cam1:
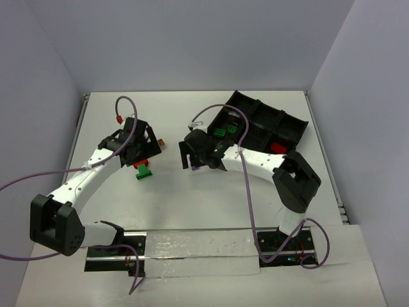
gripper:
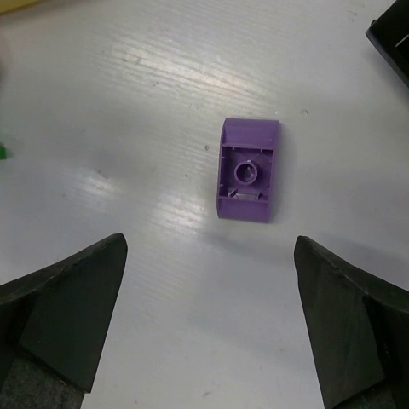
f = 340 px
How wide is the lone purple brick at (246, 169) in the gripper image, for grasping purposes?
The width across the lone purple brick at (246, 169) in the gripper image works out to 3.1 cm.
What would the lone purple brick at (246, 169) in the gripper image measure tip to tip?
The estimate for the length of the lone purple brick at (246, 169) in the gripper image is 5.9 cm.
